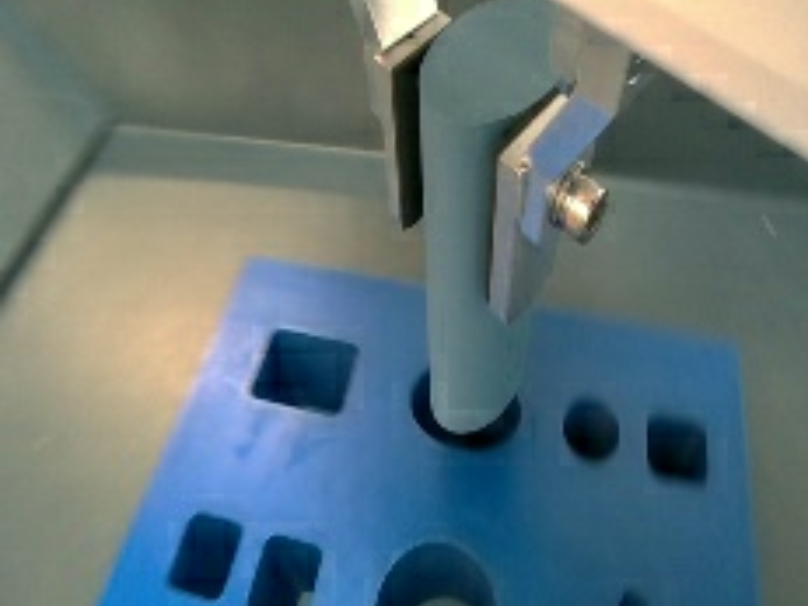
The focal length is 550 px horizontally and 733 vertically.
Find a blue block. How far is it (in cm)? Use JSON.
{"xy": [299, 467], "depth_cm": 21.6}
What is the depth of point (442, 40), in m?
0.132
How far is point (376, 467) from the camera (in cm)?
21.4
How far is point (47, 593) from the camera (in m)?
0.249
